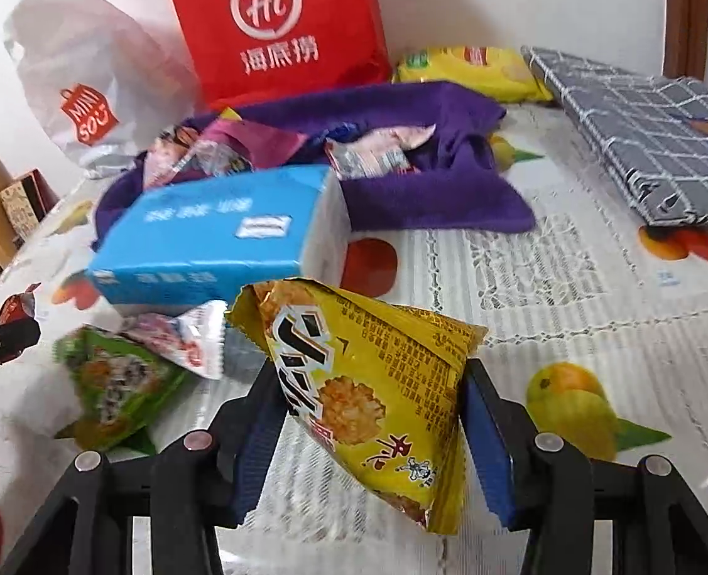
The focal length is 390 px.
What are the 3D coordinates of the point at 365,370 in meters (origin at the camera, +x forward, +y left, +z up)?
(0.095, -0.003, -0.021)

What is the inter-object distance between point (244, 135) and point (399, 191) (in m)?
0.149

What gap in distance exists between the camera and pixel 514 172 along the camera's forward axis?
277mm

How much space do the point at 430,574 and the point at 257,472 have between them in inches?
3.54

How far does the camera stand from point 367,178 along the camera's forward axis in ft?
0.789

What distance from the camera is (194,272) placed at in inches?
7.32

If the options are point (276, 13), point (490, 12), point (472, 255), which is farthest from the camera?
point (490, 12)

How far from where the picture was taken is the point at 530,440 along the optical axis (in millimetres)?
74

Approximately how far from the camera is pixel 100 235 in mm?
302

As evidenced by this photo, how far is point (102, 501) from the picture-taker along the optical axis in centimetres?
5.6

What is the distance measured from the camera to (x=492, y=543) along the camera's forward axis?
117 millimetres

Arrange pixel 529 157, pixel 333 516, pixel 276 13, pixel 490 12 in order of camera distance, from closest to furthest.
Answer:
pixel 333 516
pixel 529 157
pixel 276 13
pixel 490 12

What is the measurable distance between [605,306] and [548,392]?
0.213 feet

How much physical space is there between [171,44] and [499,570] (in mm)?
683

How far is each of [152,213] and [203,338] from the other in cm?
9.7

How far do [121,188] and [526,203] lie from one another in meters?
0.368

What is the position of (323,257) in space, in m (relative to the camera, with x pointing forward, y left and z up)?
(0.202, 0.016, 0.016)

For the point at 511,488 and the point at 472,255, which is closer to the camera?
the point at 511,488

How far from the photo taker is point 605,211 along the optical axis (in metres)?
0.227

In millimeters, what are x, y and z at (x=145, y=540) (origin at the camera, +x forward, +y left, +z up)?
(135, 101, -121)

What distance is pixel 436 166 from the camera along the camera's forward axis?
0.272m

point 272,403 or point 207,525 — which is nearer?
point 207,525
